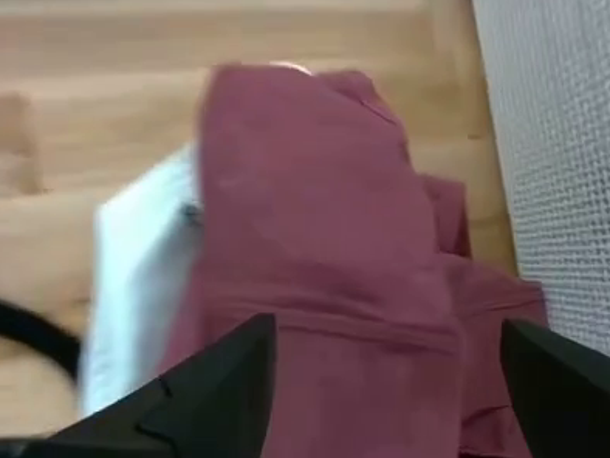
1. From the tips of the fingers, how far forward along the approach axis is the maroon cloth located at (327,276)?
45 millimeters
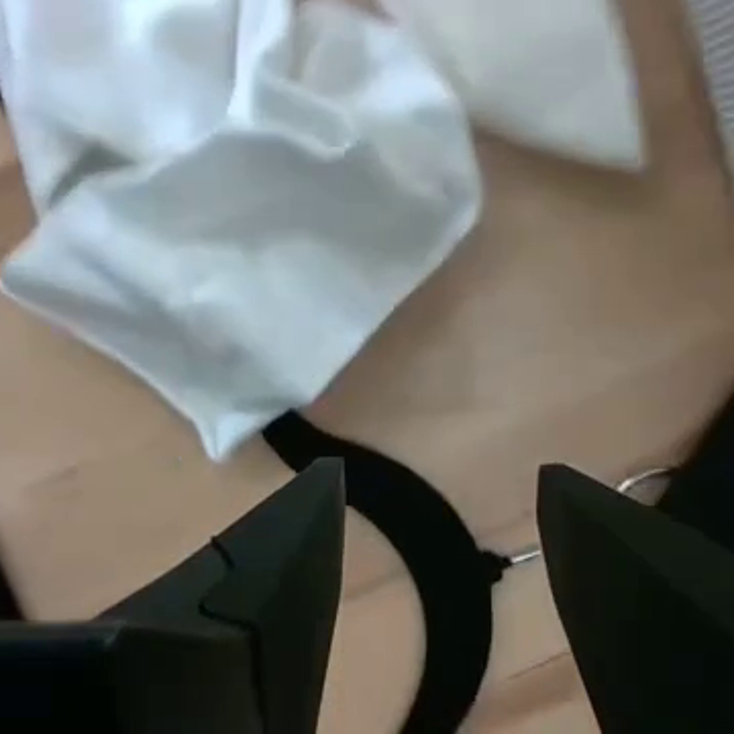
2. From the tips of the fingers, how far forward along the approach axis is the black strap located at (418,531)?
96 millimeters
